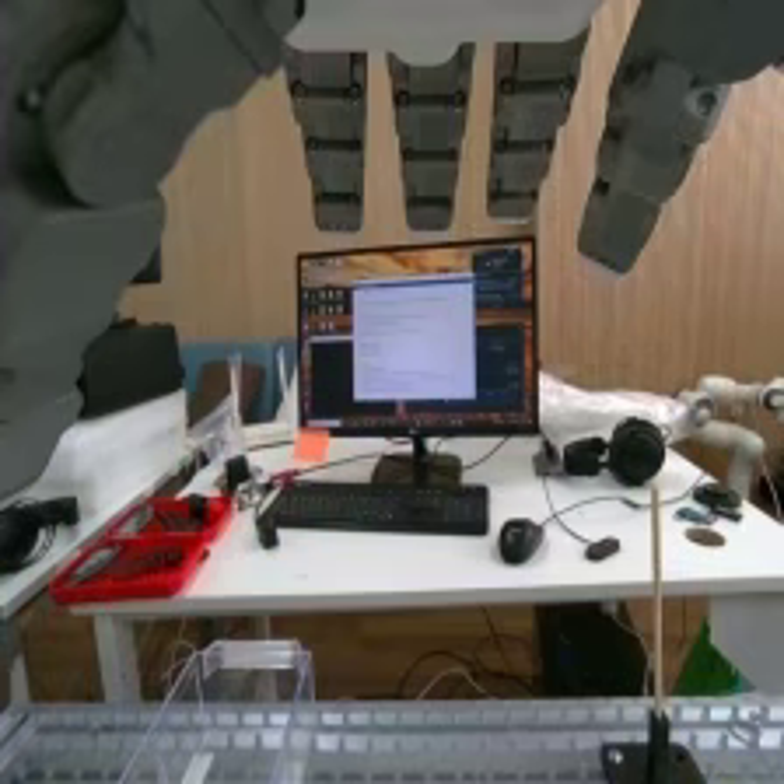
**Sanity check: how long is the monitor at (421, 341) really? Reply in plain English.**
Best guess, 519 millimeters.

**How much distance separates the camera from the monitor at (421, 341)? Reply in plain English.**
Around 1054 millimeters.

